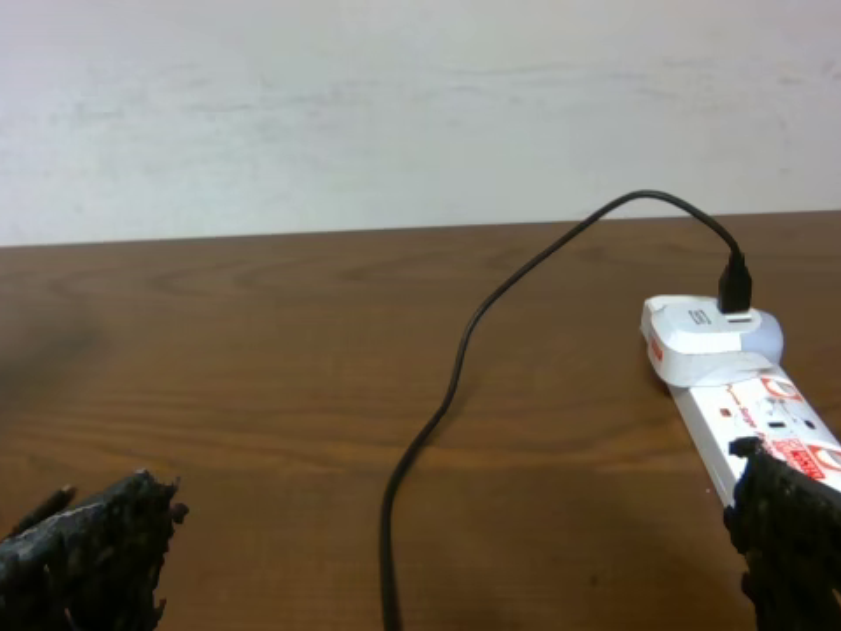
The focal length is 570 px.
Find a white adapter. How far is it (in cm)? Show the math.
Pixel: (713, 349)
Opposite edges: (699, 452), (798, 392)
Span in the image = √((798 − 699)² + (452 − 392)²) = 116 px
Actual span ≈ 6.4 cm
Depth = focal length × actual span / span in the image = 570 × 6.4 / 116 = 31.4 cm
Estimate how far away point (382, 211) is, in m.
0.613
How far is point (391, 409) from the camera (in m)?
0.370
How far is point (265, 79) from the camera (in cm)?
55.1
